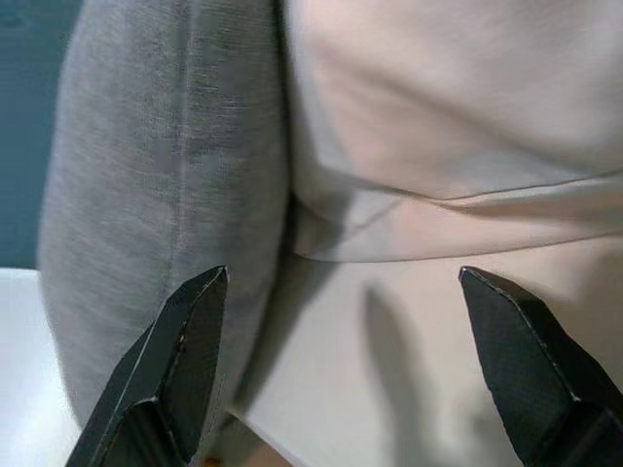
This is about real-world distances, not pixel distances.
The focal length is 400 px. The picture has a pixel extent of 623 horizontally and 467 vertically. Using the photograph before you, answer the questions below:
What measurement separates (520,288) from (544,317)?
1.1 centimetres

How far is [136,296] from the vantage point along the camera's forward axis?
159 mm

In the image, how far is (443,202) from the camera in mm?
149

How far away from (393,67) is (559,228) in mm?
77

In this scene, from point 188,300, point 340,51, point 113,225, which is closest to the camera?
point 188,300

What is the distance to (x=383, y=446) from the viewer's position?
156 mm

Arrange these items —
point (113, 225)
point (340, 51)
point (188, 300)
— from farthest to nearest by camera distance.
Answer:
point (113, 225), point (340, 51), point (188, 300)

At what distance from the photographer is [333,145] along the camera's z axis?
151 mm

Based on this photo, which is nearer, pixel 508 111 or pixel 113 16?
pixel 508 111

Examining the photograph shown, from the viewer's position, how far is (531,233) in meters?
0.135

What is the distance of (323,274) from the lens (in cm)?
22.8

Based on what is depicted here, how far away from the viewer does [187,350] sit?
0.256 ft

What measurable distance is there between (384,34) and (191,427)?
0.337 feet

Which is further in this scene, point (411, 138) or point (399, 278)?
point (399, 278)

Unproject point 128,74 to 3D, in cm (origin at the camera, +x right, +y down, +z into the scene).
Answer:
(-5.9, -5.0, 12.6)

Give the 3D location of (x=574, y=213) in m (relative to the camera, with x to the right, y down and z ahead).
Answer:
(0.082, -0.005, 0.122)

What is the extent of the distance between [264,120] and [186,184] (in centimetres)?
3.6

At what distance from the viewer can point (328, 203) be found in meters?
0.195

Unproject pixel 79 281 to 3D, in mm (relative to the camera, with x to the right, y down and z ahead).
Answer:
(-99, 22, 167)

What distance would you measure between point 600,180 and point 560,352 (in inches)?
2.21

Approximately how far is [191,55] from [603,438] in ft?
0.440

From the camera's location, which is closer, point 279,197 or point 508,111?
point 508,111

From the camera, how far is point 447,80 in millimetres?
97
